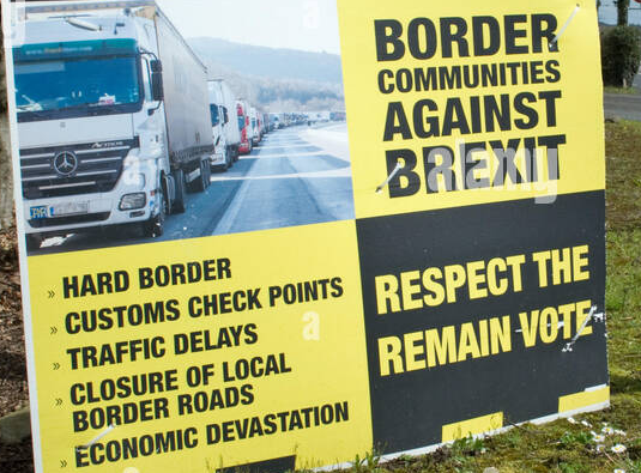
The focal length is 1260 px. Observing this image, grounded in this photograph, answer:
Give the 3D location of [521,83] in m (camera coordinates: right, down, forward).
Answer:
(0.84, -0.65, 5.24)

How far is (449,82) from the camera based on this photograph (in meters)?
5.06

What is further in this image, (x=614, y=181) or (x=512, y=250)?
(x=614, y=181)

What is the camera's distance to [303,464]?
4.78m

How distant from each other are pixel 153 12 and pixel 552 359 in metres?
2.23

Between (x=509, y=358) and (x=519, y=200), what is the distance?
0.67 metres

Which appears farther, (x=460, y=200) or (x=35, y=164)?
(x=460, y=200)

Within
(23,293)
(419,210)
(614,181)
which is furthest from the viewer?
(614,181)

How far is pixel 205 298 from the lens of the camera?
4.58 meters

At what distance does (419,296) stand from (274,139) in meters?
0.86

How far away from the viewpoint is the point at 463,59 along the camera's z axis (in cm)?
509

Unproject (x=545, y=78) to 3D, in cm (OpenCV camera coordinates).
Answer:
(96, -68, 530)

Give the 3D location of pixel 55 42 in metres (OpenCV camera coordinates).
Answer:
(-0.86, -0.64, 4.30)

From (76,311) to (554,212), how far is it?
2.07 m

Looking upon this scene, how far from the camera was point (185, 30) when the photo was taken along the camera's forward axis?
453 centimetres

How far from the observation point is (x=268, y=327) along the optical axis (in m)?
4.71

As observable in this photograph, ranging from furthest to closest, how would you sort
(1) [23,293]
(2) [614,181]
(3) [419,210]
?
(2) [614,181] > (3) [419,210] > (1) [23,293]

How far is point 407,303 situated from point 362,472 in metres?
0.68

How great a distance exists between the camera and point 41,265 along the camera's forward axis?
4.34 meters

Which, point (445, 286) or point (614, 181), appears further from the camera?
point (614, 181)

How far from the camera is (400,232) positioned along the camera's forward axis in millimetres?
4968

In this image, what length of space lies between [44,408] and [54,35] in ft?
4.07

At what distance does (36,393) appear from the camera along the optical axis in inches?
170
